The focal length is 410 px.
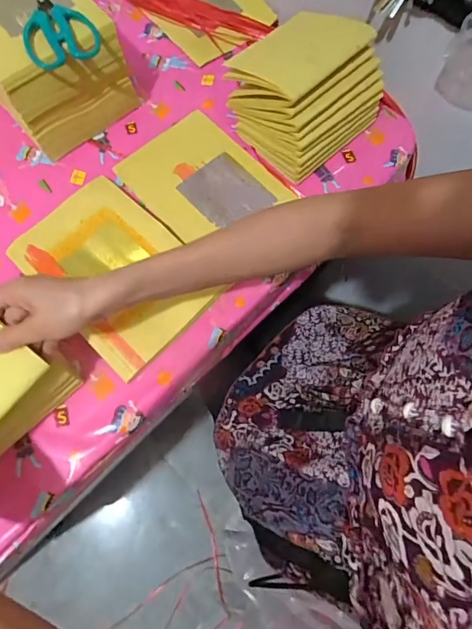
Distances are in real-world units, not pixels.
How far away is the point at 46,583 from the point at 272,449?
82.7cm

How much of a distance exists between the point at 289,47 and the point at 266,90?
68 millimetres

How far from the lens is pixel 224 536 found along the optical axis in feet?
2.516

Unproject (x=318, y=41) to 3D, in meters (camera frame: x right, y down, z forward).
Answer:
(0.098, -0.332, 0.476)

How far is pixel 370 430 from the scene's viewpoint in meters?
0.358

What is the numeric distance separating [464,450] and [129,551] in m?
1.057

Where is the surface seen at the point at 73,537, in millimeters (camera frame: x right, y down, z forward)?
(-414, 553, 1050)

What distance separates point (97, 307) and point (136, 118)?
355mm

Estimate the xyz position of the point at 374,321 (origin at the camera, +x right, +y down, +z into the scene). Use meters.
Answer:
(0.212, 0.007, 0.664)

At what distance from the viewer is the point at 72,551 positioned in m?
1.043

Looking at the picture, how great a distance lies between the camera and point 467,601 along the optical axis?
0.725ft

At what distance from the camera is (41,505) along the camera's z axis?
42.8cm

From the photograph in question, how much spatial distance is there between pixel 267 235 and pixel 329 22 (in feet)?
1.060

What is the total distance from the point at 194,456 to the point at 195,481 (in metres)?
0.064

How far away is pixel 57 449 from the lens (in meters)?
0.441

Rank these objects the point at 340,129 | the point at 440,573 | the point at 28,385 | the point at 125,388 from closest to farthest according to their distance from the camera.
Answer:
the point at 440,573 → the point at 28,385 → the point at 125,388 → the point at 340,129

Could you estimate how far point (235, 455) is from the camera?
2.105 ft

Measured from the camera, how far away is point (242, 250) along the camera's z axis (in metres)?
0.365

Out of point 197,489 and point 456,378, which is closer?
point 456,378

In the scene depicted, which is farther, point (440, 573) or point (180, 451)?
point (180, 451)

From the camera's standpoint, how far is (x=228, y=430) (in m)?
0.652

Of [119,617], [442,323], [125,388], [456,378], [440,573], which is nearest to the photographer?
[440,573]

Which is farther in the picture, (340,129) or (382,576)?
(340,129)
